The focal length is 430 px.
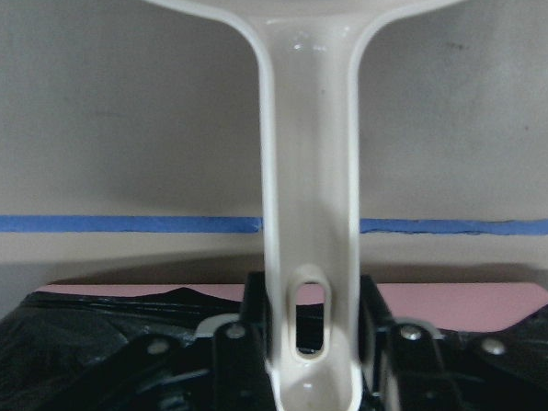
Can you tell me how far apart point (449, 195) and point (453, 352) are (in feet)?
0.438

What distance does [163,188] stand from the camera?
216mm

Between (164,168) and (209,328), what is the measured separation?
118 mm

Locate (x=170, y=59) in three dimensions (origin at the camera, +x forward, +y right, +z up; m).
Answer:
(0.196, -0.048, 0.068)

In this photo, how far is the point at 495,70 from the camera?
20.4 cm

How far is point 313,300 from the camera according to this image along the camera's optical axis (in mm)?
169

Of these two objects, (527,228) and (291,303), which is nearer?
(291,303)

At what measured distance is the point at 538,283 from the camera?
24.3cm

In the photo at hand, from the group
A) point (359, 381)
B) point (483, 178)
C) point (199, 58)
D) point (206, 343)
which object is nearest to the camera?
point (206, 343)

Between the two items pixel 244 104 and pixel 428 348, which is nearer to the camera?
pixel 428 348

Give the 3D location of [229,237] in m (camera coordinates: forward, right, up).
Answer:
(0.226, -0.024, -0.017)

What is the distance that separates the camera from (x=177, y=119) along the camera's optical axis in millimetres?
205

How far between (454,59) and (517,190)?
0.079 metres

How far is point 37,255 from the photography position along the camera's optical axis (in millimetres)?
224

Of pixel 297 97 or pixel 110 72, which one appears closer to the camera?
pixel 297 97

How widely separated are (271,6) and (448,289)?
0.175m

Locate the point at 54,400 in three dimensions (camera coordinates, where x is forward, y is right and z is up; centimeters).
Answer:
(8.7, -4.5, -4.0)

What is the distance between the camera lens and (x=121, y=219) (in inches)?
8.66

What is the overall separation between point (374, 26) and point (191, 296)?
15.0 centimetres

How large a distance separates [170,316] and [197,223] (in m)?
0.049

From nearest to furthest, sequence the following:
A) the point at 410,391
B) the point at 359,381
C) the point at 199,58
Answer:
1. the point at 410,391
2. the point at 359,381
3. the point at 199,58

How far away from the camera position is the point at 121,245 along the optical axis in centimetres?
22.5

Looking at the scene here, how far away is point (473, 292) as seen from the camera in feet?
0.762
